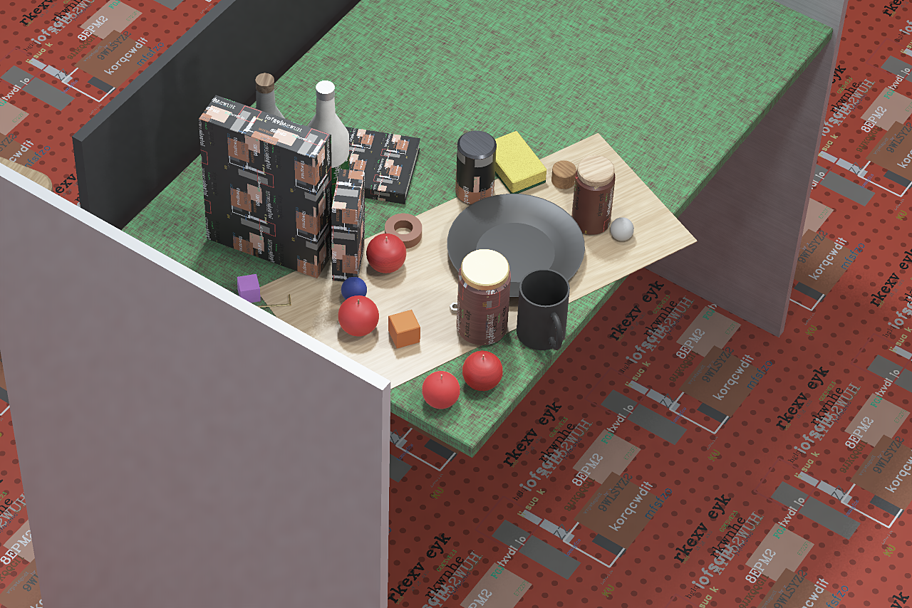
the block @ (x=404, y=329) camera distance (metres)	4.23
the point at (x=848, y=159) camera distance (metres)	5.78
the cube @ (x=249, y=287) camera distance (metres)	4.29
